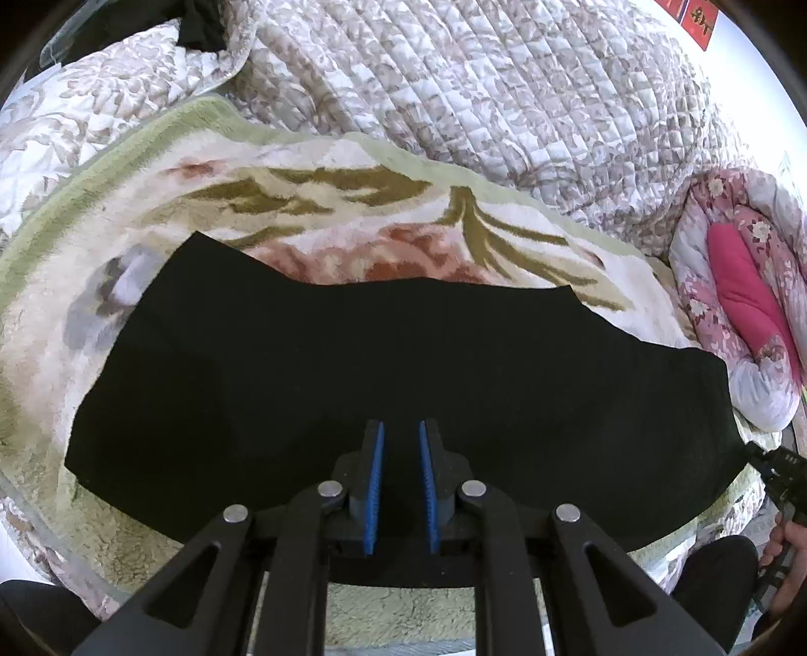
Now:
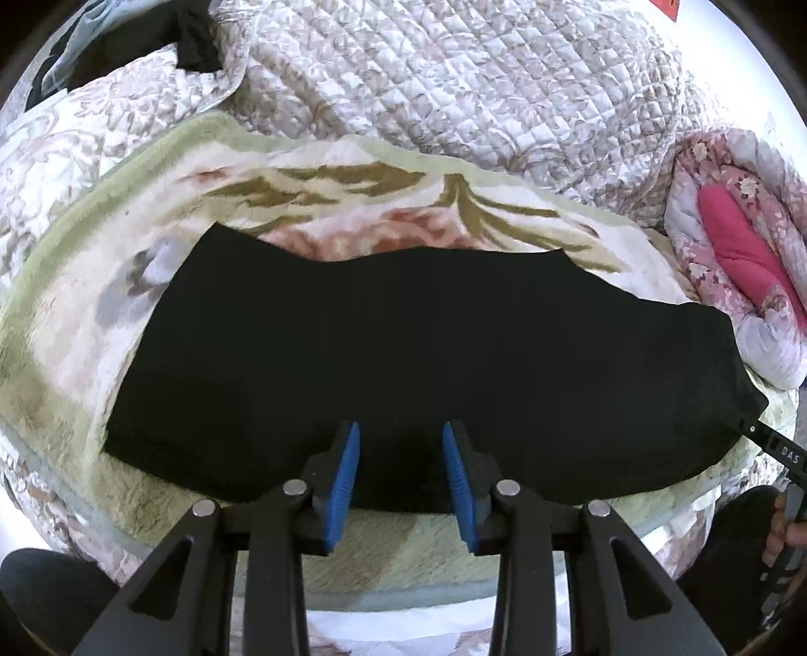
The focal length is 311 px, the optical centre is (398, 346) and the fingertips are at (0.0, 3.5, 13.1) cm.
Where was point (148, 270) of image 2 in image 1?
[118, 285]
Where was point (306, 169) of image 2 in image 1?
[302, 170]
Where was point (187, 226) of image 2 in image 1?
[163, 234]
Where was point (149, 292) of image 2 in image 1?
[117, 315]
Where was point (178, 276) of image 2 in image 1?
[147, 296]
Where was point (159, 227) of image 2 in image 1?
[136, 230]
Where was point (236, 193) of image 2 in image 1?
[221, 196]
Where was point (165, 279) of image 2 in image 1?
[134, 299]
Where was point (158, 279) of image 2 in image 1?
[127, 299]
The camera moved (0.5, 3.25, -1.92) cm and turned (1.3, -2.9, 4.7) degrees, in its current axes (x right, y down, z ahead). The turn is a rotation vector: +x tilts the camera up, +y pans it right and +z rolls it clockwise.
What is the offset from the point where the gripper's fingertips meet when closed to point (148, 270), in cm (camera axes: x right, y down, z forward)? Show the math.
Same point in image 1: (118, 285)
Lens distortion: too large to triangulate
Depth by eye ≈ 15.9 cm
Right of the camera ≈ -17.4 cm
Down from the camera ≈ -5.3 cm
Offset = (right, down, depth) − fingertips = (-17.4, -5.3, 15.9) − (0.0, 3.5, 13.1) = (-17.4, -8.8, 2.8) cm
Is that point where the fingertips would close? no
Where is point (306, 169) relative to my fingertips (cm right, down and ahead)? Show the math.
Same point in image 1: (302, 170)
Lens distortion: too large to triangulate
Depth by eye ≈ 26.6 cm
Right of the camera ≈ -9.3 cm
Down from the camera ≈ -17.8 cm
Offset = (right, down, depth) − fingertips = (-9.3, -17.8, 26.6) − (0.0, 3.5, 13.1) = (-9.3, -21.3, 13.5) cm
Is that point where the fingertips would close? no
